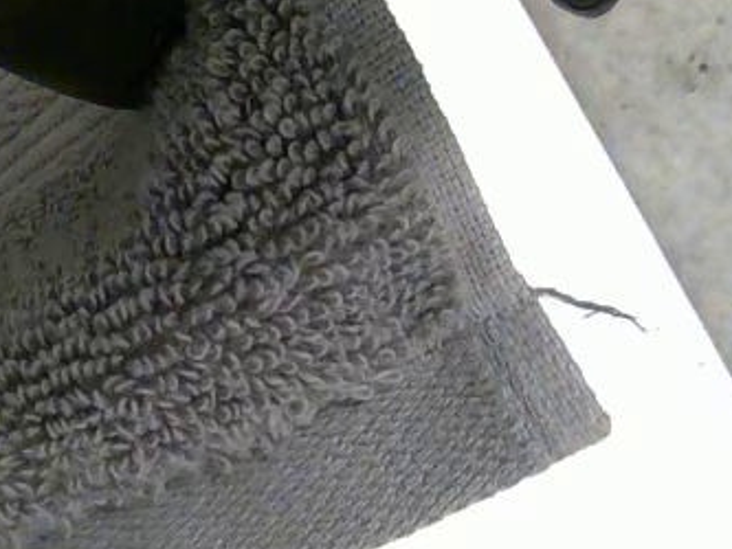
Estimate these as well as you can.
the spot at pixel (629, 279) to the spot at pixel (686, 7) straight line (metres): 0.180
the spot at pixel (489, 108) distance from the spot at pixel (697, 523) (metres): 0.250
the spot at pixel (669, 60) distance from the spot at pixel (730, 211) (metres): 0.103
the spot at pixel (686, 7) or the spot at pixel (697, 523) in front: spot at pixel (697, 523)
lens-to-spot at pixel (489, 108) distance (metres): 0.521
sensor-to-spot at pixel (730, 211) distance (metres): 0.572
